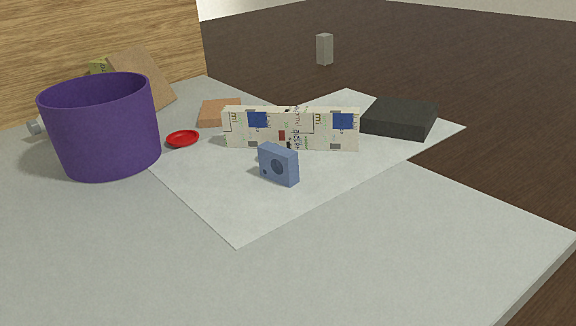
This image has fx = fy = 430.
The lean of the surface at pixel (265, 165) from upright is 1 degree.
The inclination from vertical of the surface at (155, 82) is 28 degrees.
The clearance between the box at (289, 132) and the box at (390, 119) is 1.6 inches.
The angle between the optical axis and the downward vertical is 61 degrees.
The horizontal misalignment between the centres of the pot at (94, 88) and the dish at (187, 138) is 4.8 inches.
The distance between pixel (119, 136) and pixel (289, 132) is 10.6 inches.
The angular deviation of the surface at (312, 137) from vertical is 0 degrees.
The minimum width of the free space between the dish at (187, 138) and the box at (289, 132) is 2.2 inches.
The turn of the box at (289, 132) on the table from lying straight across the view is 10 degrees.
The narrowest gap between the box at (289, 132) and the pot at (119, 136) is 4.3 inches.
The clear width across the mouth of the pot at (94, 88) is 6.4 inches.
